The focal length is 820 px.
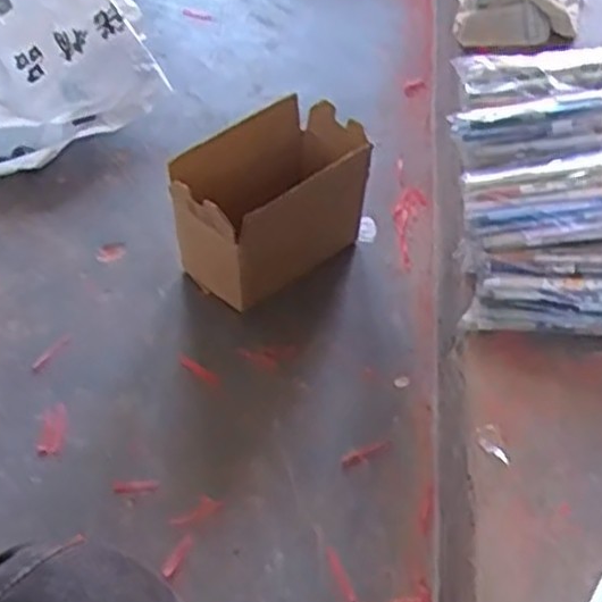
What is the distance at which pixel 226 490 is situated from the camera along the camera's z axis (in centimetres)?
87.5

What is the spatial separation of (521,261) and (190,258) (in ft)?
1.374

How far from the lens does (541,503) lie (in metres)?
0.677

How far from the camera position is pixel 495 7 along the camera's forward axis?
0.991 m

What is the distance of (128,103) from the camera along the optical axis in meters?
1.143

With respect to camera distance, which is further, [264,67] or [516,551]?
[264,67]

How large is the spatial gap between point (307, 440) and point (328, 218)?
10.33 inches

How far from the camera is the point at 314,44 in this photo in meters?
1.401

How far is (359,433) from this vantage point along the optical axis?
927 mm

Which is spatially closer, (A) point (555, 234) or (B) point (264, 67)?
(A) point (555, 234)

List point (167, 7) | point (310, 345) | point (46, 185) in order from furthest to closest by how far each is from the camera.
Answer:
1. point (167, 7)
2. point (46, 185)
3. point (310, 345)

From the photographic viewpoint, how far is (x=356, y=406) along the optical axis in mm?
944

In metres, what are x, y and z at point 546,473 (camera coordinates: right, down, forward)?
(0.207, 0.145, 0.691)

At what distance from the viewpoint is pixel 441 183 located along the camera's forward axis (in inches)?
43.51

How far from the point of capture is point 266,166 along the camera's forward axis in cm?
99.1

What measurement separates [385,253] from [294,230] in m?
0.168

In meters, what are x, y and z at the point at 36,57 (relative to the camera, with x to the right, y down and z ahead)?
(-0.361, -0.333, 1.127)

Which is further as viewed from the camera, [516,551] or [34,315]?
[34,315]

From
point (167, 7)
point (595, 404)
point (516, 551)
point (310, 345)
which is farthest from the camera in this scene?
point (167, 7)

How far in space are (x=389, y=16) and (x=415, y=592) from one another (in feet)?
3.385

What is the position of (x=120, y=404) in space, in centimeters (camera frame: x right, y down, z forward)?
(-20.9, 12.1, 94.8)

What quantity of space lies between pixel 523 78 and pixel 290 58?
574 mm

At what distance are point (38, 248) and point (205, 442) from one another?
36.6cm
